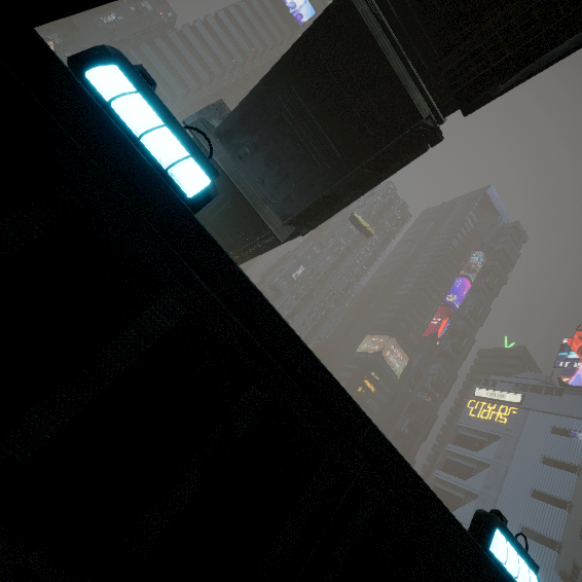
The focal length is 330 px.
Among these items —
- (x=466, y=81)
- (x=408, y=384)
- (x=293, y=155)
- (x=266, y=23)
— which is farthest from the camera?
(x=408, y=384)

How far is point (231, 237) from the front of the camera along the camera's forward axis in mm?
16074

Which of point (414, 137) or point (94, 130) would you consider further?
point (414, 137)

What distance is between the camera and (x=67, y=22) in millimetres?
51892

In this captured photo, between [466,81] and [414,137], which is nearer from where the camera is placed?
[466,81]

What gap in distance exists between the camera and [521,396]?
222ft

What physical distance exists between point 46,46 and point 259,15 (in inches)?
3230

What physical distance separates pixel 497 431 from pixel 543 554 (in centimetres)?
2054

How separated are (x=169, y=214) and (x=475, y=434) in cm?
8204

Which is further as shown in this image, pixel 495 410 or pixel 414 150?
pixel 495 410

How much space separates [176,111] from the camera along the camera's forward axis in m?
59.1

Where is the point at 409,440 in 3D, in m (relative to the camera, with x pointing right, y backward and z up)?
(25.53, -72.80, -32.32)

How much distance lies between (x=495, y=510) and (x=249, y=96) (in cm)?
1210

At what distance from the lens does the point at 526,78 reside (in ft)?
24.3

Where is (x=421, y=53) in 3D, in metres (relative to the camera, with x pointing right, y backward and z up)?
(3.76, -9.56, 6.88)

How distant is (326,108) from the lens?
10577mm

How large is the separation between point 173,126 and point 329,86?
9517 mm

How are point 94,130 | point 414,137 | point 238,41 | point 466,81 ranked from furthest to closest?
point 238,41 → point 414,137 → point 466,81 → point 94,130

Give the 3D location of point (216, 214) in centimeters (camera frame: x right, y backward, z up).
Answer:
(-357, -1546, 365)

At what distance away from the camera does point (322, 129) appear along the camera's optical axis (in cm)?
1091

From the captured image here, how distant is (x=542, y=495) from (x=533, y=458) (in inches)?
237

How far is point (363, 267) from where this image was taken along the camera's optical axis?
8040 cm

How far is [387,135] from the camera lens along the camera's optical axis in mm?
10571
